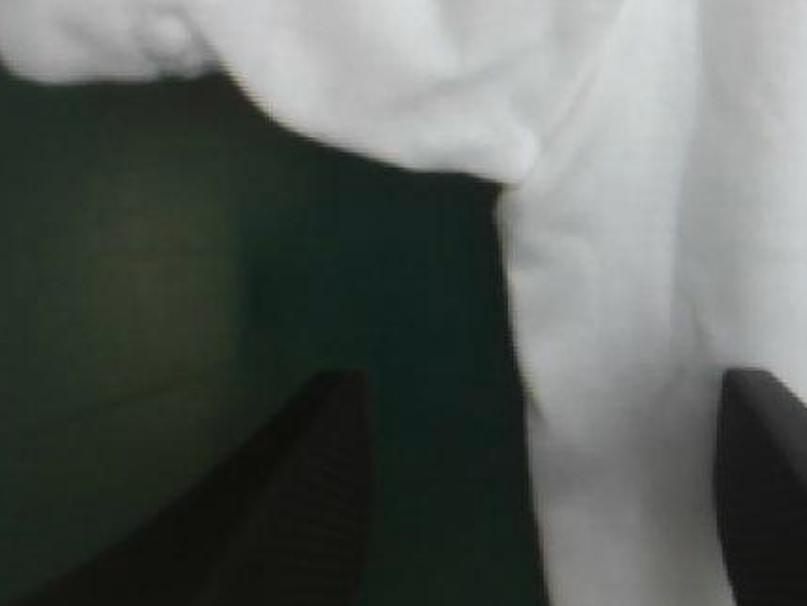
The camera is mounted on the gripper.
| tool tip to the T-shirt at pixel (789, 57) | 2.3 in |
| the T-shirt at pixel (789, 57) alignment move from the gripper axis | right 1.2 in, then up 1.8 in |
